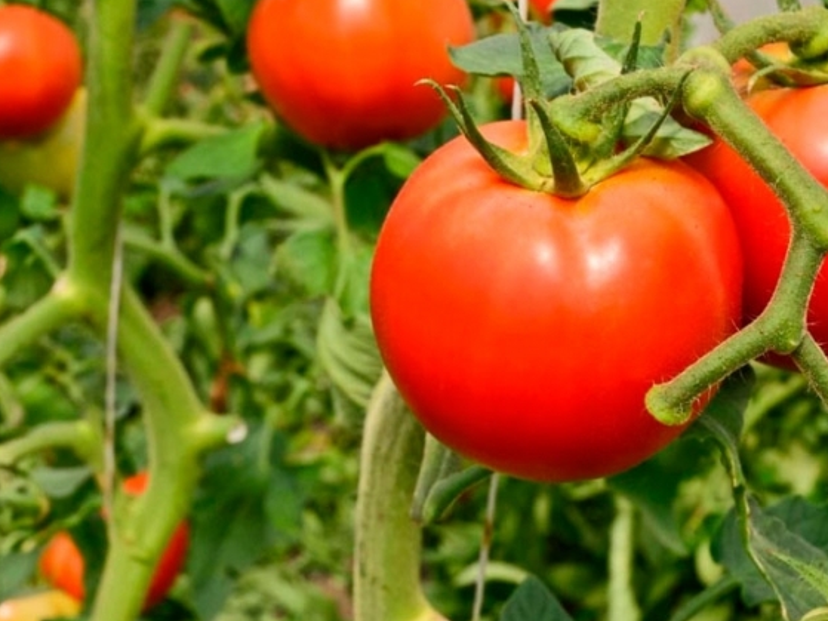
### Give me the range from the camera to the ripe red tomato at (548,309). (in cm) Answer in a sentence.
The camera sees the ripe red tomato at (548,309) at a depth of 39.2 cm.

### Taking the green leaf at (513,58) as the reference, how far behind it is the yellow-green tomato at (43,154) in depth (cm)? Answer in a sentence.
The yellow-green tomato at (43,154) is farther from the camera than the green leaf at (513,58) by 43.3 cm.

### From the camera, how far is the spot at pixel (156,522) (cm)? Answer in a sentence.
The camera is separated from the spot at pixel (156,522) by 64.7 cm.

### Find the distance between the spot at pixel (248,393) and the camera. (in cm) Answer in a sentence.
The camera depth at the spot at pixel (248,393) is 83.6 cm.

